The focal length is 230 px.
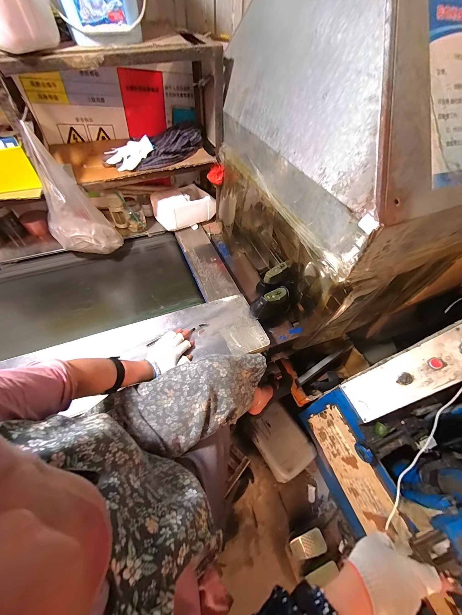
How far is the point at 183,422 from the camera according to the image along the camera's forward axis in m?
0.500

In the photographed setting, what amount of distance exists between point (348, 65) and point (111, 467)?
0.759 meters

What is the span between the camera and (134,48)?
61.9cm

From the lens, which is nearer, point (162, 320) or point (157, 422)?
point (157, 422)

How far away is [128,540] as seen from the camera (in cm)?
22.2

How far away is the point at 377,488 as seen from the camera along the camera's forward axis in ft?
2.436

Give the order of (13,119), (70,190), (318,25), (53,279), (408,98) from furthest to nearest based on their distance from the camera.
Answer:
(53,279), (70,190), (13,119), (318,25), (408,98)

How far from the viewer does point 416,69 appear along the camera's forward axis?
0.392 metres

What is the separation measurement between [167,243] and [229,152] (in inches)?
17.49

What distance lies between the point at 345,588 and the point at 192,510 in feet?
0.920

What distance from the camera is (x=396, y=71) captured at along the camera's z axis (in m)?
0.384

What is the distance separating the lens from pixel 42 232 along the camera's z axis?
3.231 feet

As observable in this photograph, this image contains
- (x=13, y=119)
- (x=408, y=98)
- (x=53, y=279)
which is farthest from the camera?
(x=53, y=279)

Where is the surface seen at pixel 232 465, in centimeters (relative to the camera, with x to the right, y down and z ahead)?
(0.5, 65.5, 95.9)

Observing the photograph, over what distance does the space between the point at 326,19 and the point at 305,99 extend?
0.123m

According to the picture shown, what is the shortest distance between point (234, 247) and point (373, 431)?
34.66 inches

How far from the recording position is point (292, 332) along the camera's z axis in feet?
2.780

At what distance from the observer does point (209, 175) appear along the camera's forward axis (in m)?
0.914

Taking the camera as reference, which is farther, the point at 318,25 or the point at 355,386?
the point at 355,386

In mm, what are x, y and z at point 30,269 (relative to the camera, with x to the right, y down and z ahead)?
(-794, -152, 919)

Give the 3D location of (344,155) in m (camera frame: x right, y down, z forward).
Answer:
(0.222, -0.299, 0.455)

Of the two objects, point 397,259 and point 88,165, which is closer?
point 397,259

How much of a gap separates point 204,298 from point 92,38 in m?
0.751
